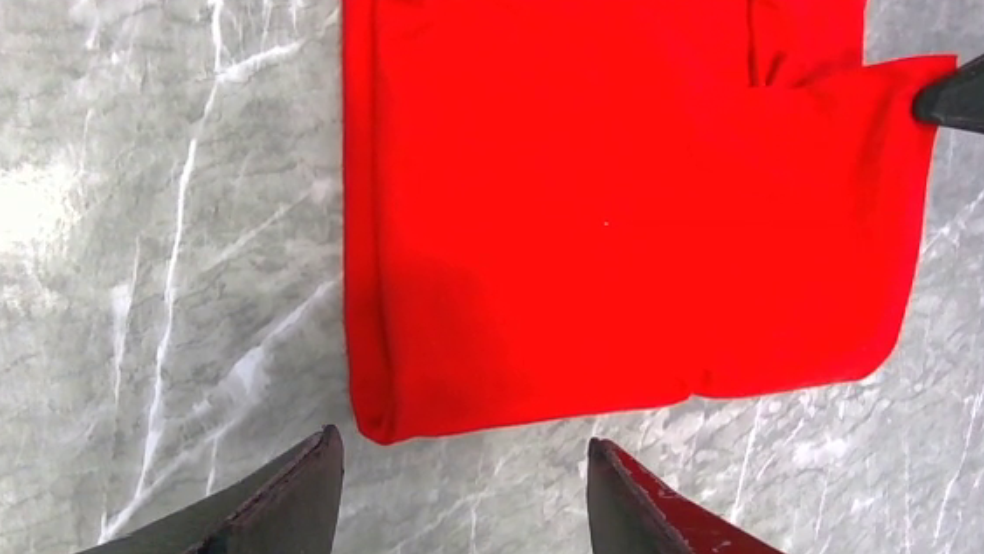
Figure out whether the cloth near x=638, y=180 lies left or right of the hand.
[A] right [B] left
A
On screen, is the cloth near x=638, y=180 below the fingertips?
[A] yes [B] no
B
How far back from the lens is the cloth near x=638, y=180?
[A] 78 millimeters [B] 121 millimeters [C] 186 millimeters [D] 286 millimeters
D
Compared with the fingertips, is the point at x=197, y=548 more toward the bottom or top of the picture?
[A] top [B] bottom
B
